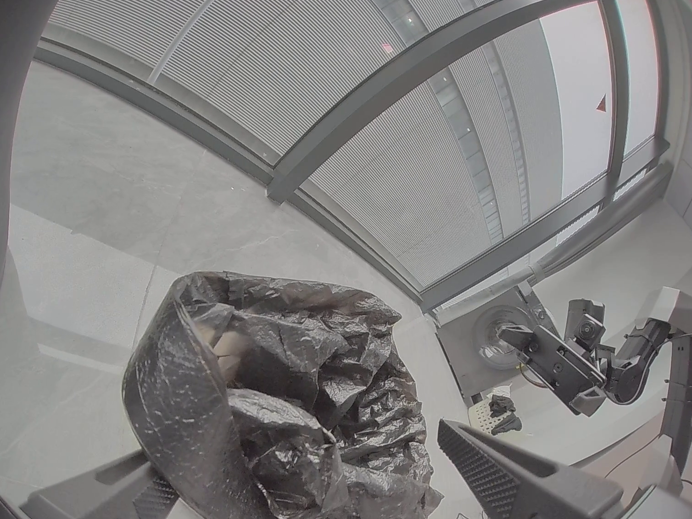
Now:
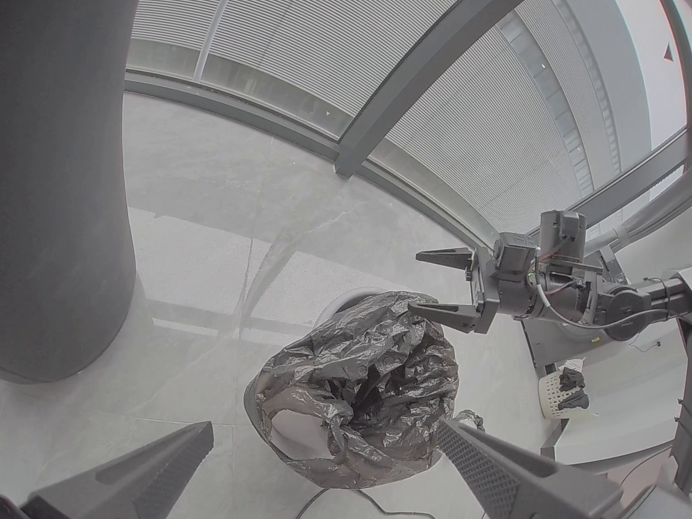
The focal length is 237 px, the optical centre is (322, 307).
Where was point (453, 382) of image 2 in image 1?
[419, 422]
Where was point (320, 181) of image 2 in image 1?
[249, 202]
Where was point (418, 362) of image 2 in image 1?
[375, 399]
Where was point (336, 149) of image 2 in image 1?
[271, 174]
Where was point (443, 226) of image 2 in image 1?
[371, 265]
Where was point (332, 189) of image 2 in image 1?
[262, 212]
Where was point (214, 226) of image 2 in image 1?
[117, 225]
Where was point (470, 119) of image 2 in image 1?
[405, 159]
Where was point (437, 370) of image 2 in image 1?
[400, 409]
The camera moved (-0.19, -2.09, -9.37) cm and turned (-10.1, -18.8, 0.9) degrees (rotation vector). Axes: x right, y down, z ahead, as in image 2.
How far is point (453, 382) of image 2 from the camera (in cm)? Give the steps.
Same point in image 1: (419, 422)
Lens distortion: too large to triangulate
Depth ≈ 29.9 cm
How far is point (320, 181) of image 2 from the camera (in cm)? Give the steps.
Same point in image 1: (249, 202)
Lens distortion: too large to triangulate
Depth ≈ 76.6 cm
